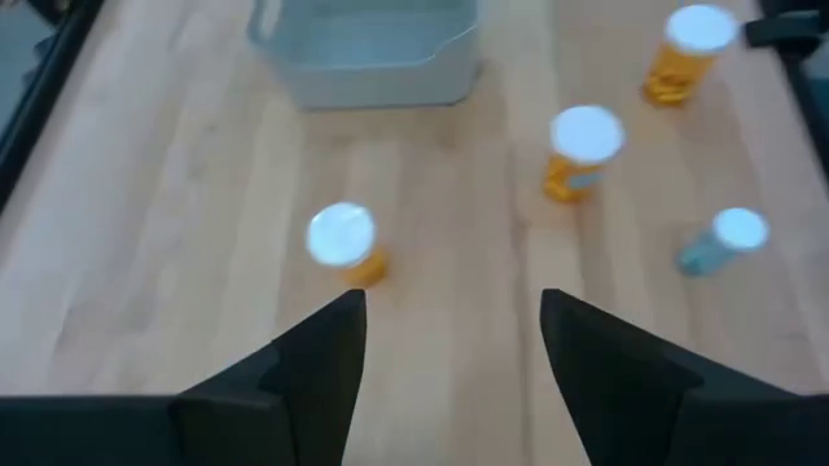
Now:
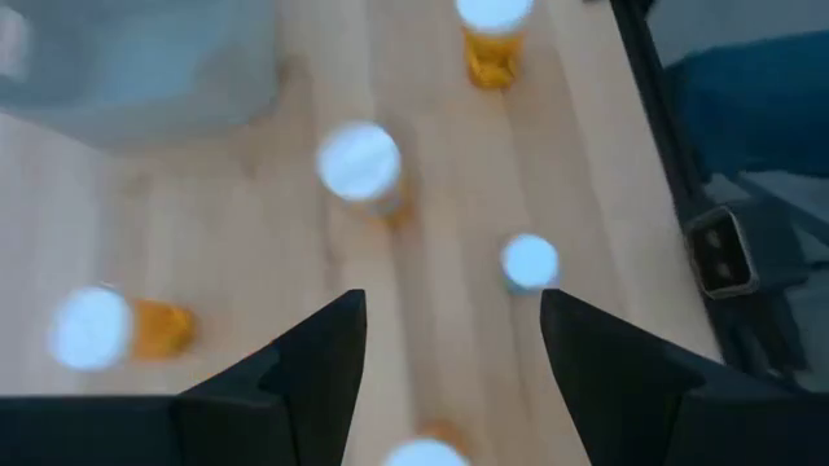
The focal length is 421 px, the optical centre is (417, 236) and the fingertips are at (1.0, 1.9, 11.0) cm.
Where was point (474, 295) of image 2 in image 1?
[652, 271]
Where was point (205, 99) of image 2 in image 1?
[429, 77]
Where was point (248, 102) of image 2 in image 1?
[456, 87]
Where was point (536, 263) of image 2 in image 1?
[746, 229]
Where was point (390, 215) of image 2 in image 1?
[582, 191]
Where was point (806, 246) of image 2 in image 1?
out of view
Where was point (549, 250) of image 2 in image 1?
[757, 219]
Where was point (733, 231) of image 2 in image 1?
out of view
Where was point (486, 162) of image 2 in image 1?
[660, 163]
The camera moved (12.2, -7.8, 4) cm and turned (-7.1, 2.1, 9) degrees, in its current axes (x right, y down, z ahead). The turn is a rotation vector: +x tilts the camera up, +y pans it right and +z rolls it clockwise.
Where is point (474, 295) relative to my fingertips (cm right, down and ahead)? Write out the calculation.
Match in image 1: (652, 271)
Lens distortion: small
Corrected for the turn = (652, 271) rotated by (7.1, -2.1, -9) degrees = (631, 183)
Shift in x = 631 − 474 = 157 px
Pixels from centre = 631 − 417 = 214 px
Depth = (focal length × move right − pixels from centre × move ahead) ÷ shift = (421 × 12.2 − 214 × 4) ÷ 157 = (5136.2 − 856) ÷ 157 = 4280.2 ÷ 157 = 27.3 cm
Right of the camera = (x − centre x) × depth ÷ focal length = (474 − 417) × 27.3 ÷ 421 = 3.7 cm
Down from the camera = (y − centre y) × depth ÷ focal length = (295 − 236) × 27.3 ÷ 421 = 3.8 cm
Offset = (right, down, depth) − fingertips = (3.7, 3.8, 27.3) − (1.0, 1.9, 11.0) = (2.7, 1.9, 16.3) cm
Is that point where the fingertips would close? no
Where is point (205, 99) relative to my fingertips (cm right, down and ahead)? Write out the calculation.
Match in image 1: (429, 77)
Lens distortion: small
Corrected for the turn = (429, 77) rotated by (7.1, -2.1, -9) degrees = (383, 16)
Shift in x = 383 − 205 = 178 px
Pixels from centre = 383 − 417 = -34 px
Depth = (focal length × move right − pixels from centre × move ahead) ÷ shift = (421 × 12.2 − (-34) × 4) ÷ 178 = (5136.2 − (-136)) ÷ 178 = 5272.2 ÷ 178 = 29.6 cm
Right of the camera ≈ -15.0 cm
Down from the camera ≈ -9.8 cm
Offset = (right, down, depth) − fingertips = (-15.0, -9.8, 29.6) − (1.0, 1.9, 11.0) = (-16.0, -11.7, 18.6) cm
Is that point where the fingertips would close? no
